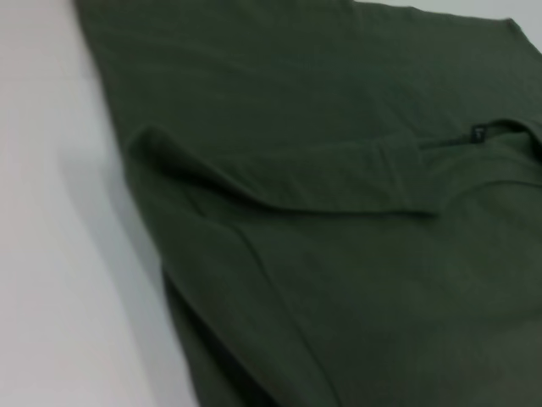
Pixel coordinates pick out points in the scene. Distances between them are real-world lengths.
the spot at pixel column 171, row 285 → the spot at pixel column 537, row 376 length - 196 millimeters.
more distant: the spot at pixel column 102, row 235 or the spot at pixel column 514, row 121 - The spot at pixel column 514, row 121.
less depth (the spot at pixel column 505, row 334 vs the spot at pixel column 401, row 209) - The spot at pixel column 505, row 334.
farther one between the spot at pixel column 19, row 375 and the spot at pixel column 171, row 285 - The spot at pixel column 171, row 285.
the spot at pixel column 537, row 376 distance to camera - 273 millimeters.
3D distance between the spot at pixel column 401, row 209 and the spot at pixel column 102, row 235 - 185 millimeters.
